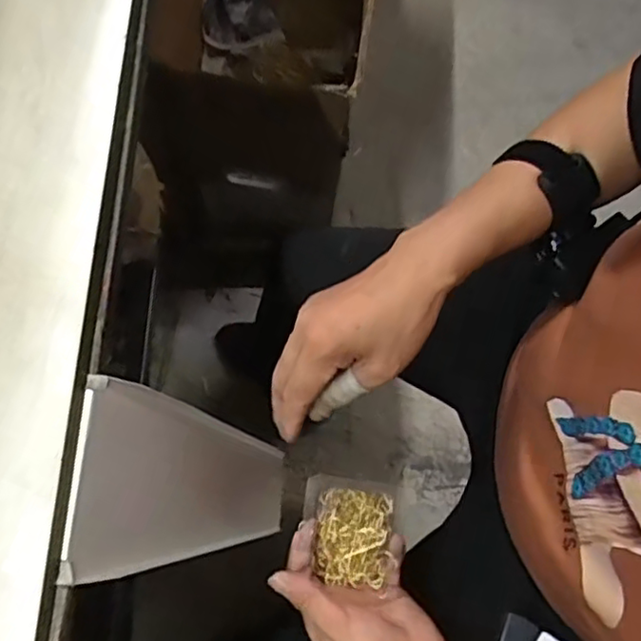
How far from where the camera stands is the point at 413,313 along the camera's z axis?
14.97 inches

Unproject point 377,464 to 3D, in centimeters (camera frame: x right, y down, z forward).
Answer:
(9.7, 24.8, 110.4)

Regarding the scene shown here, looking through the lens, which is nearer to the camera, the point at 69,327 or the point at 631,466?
the point at 631,466

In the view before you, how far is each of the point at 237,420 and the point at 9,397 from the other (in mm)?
860

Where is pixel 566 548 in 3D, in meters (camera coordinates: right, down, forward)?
(0.147, 0.137, 0.385)

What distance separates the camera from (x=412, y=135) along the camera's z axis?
4.675 ft

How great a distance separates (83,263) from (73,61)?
0.159 meters

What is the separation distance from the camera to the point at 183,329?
1161 mm

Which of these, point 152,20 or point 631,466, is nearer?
point 631,466

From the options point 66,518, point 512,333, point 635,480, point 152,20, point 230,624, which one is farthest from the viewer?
point 152,20

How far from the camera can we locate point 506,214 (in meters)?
0.394

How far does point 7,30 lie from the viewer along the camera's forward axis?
459 millimetres

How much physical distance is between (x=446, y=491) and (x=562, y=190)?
2.581ft

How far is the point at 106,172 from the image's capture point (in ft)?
1.388

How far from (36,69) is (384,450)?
0.836 meters

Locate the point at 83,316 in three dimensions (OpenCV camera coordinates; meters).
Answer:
(-0.146, -0.003, 0.395)

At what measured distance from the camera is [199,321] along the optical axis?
46.03 inches

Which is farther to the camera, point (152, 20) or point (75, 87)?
point (152, 20)

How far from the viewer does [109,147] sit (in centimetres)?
43.1

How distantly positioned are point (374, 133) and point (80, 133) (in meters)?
1.043

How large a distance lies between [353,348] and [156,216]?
654mm

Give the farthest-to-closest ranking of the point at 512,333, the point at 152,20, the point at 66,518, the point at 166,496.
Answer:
the point at 152,20
the point at 512,333
the point at 166,496
the point at 66,518

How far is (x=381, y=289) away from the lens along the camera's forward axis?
1.246 feet
